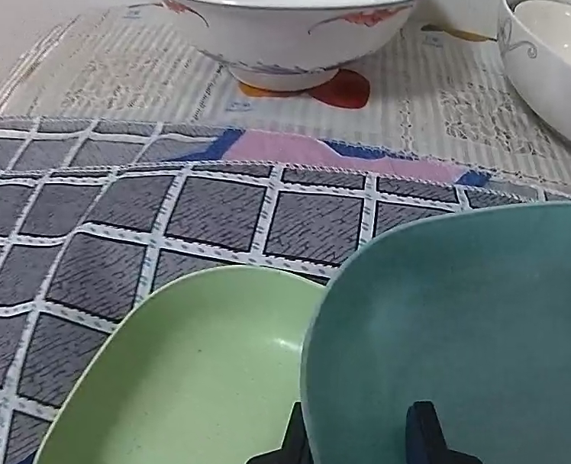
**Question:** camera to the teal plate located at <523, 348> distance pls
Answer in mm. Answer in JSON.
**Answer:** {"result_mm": 131}

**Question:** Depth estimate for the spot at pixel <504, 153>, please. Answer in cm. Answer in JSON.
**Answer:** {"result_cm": 25.8}

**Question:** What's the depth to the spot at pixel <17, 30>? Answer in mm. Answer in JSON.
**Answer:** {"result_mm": 395}

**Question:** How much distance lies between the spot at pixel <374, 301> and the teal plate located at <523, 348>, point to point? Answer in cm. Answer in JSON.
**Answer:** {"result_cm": 5.2}

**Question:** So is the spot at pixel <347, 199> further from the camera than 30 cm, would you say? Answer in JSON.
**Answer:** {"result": false}

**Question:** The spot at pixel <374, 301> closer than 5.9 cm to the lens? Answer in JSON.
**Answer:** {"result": false}

